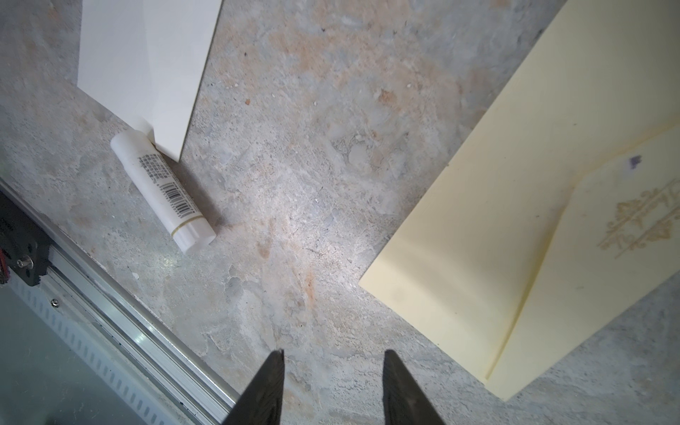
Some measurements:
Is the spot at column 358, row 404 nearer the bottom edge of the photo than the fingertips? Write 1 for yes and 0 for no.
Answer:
1
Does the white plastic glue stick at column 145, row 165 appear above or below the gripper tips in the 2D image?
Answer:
above
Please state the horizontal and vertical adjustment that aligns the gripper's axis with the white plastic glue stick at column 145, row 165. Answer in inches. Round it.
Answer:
5 left and 2 up
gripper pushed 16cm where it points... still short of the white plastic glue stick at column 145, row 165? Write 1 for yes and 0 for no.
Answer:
0
